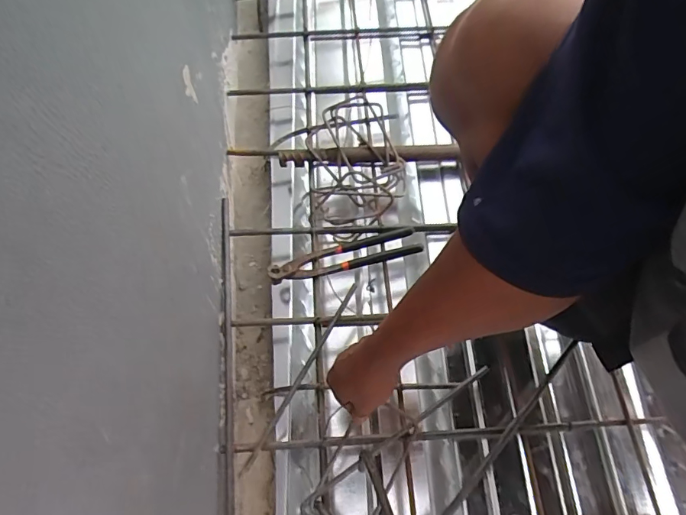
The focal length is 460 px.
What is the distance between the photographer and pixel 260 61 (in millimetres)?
1036

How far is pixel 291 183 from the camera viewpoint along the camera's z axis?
0.833 meters

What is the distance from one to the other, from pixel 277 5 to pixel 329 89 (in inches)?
12.39

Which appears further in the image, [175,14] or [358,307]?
[358,307]

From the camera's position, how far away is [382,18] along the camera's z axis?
964 millimetres

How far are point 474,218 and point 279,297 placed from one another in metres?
0.465

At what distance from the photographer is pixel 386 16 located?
966 millimetres

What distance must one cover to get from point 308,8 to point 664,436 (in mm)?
1016

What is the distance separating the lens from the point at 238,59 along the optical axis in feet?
3.257

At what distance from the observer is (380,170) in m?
0.747

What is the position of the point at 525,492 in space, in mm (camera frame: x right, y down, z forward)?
(225, 289, 562)

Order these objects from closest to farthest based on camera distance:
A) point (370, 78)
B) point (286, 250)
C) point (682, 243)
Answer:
point (682, 243), point (286, 250), point (370, 78)

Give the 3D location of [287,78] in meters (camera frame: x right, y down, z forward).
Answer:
(-0.123, -0.397, 1.012)

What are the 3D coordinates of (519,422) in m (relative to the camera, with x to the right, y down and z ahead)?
(0.218, 0.203, 0.564)

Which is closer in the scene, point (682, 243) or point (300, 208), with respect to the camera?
point (682, 243)

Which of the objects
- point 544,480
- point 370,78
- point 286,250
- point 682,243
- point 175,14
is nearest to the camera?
point 682,243

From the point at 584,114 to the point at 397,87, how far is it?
66.9 centimetres

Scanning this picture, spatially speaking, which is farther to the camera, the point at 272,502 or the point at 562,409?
the point at 562,409

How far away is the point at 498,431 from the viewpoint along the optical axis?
0.577 metres

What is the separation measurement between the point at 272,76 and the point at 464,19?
0.749m

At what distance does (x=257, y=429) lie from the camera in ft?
2.136

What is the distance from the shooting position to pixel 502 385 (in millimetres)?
627

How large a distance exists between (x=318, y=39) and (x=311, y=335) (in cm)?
57.9
